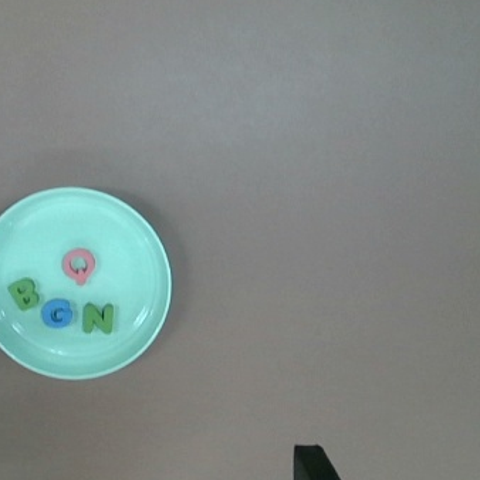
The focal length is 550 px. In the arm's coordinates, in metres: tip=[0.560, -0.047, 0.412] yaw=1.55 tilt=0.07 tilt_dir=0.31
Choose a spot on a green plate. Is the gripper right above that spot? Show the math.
Green plate: at (26, 249)
Going straight down, the gripper lands at: (143, 242)
Error right in the image ≈ -0.121 m
Error up in the image ≈ -0.007 m
Image right, in the arm's axes = (cos(yaw), sin(yaw)) = (cos(1.55), sin(1.55)) = (0.021, 1.000)
Image up, in the arm's axes = (-sin(yaw), cos(yaw)) = (-1.000, 0.021)
Move = error right * image right + error up * image up = -0.121 * (0.021, 1.000) + (-0.007) * (-1.000, 0.021) = (0.004, -0.121) m
Target = tip + move = (0.560, -0.047) + (0.004, -0.121) = (0.564, -0.168) m
Length of the move = sqrt(0.004^2 + (-0.121)^2) = 0.121 m
Lined up (within 0.02 m)? 0.121 >= 0.02, so no
